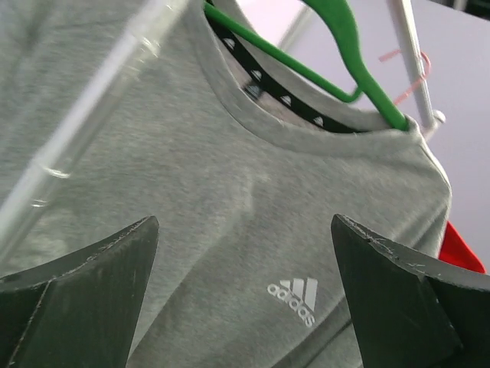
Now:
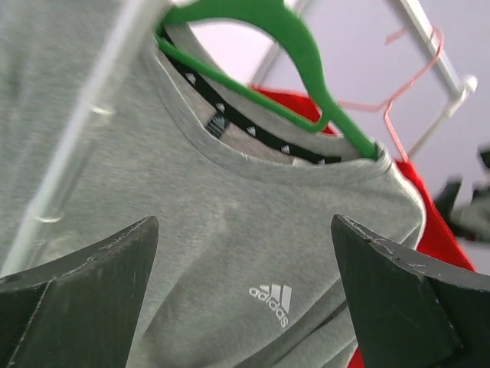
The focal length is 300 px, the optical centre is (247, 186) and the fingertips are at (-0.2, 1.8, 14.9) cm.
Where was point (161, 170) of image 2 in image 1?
[188, 135]
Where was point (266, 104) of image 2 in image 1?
[305, 72]
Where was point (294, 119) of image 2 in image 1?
[329, 89]
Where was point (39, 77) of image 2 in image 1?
[64, 26]
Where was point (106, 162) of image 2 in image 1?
[127, 124]
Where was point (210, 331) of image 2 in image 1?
[215, 346]
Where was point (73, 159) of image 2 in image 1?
[98, 109]
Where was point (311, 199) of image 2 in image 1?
[345, 173]
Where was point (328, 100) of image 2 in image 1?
[363, 71]
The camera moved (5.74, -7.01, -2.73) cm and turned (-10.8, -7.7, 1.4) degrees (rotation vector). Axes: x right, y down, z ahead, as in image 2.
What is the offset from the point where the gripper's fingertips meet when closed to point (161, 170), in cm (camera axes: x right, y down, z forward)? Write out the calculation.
In image 1: (188, 135)
Lens distortion: small
Without the rotation = (188, 135) rotated by (10.8, 7.7, -1.4) degrees = (225, 77)
Shift in y = 77 - 170 = -93 px
Pixels from centre = 77 - 186 = -109 px
Depth = (focal length * move down - pixels from centre * move ahead) / shift = (300 * (-7.01) - (-109) * (-2.73)) / (-93) = (-2103 - 297.57) / (-93) = -2400.57 / (-93) = 25.8 cm
Right of the camera = (x - centre x) * depth / focal length = (161 - 247) * 25.8 / 300 = -7.4 cm
Down from the camera = (y - centre y) * depth / focal length = (170 - 186) * 25.8 / 300 = -1.4 cm
Offset = (right, down, depth) - fingertips = (-7.4, -1.4, 25.8) - (-0.2, 1.8, 14.9) = (-7.2, -3.2, 10.9) cm
If I closed now, would that point be between the fingertips? no
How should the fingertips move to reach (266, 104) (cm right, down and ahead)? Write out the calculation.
In image 1: (305, 72)
Lens distortion: small
Without the rotation = (305, 72) rotated by (10.8, 7.7, -1.4) degrees = (353, -7)
Shift in y = -7 - 104 = -111 px
Pixels from centre = -7 - 186 = -193 px
Depth = (focal length * move down - pixels from centre * move ahead) / shift = (300 * (-7.01) - (-193) * (-2.73)) / (-111) = (-2103 - 526.89) / (-111) = -2629.89 / (-111) = 23.7 cm
Right of the camera = (x - centre x) * depth / focal length = (266 - 247) * 23.7 / 300 = 1.5 cm
Down from the camera = (y - centre y) * depth / focal length = (104 - 186) * 23.7 / 300 = -6.5 cm
Offset = (right, down, depth) - fingertips = (1.5, -6.5, 23.7) - (-0.2, 1.8, 14.9) = (1.7, -8.3, 8.8) cm
If I closed now, would that point be between the fingertips? no
